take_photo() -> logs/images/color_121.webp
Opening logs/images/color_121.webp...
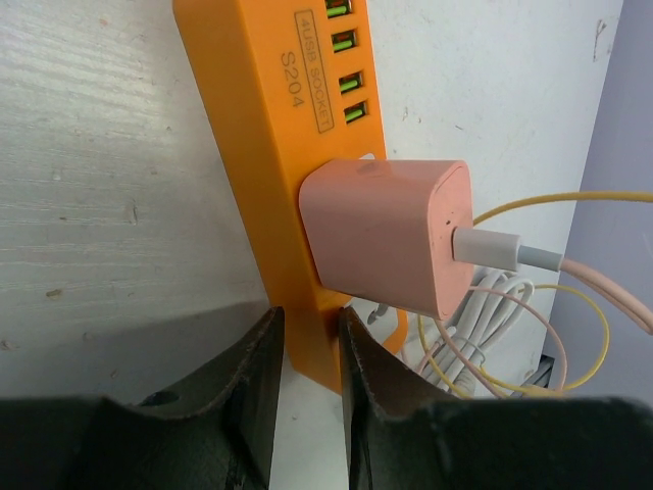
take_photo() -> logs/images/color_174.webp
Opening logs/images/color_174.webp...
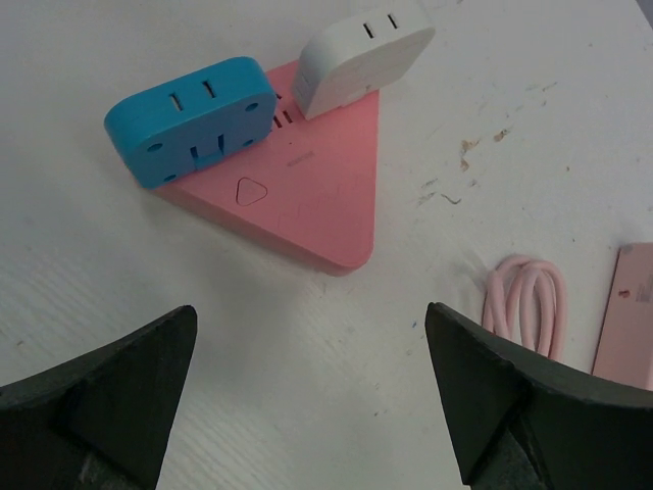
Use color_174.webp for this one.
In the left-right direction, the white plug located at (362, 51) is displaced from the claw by 2 cm to the right.
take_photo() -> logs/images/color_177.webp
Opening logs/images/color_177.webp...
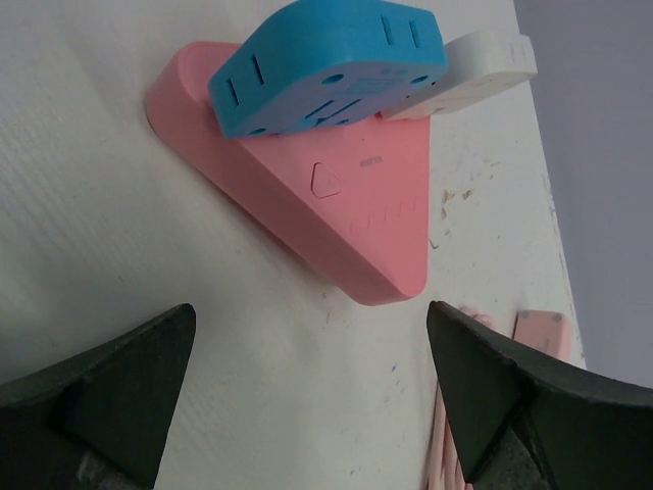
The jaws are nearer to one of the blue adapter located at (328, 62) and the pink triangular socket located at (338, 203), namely the pink triangular socket.
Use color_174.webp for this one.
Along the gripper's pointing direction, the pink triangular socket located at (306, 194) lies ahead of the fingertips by 7 cm.
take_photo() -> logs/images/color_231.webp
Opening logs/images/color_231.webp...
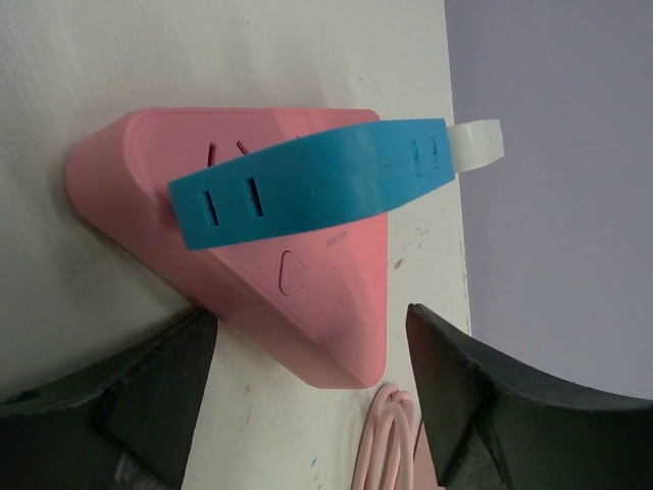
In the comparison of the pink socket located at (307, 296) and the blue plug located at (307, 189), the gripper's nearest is the pink socket.
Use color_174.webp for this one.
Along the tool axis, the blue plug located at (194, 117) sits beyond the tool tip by 5 cm.
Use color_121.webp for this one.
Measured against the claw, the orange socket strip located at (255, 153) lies left.
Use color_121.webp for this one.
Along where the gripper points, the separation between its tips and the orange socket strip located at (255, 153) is 2 cm.
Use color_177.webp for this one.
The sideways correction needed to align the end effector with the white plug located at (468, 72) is 6 cm to the right.
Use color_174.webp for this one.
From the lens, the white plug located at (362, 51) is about 16 cm away.
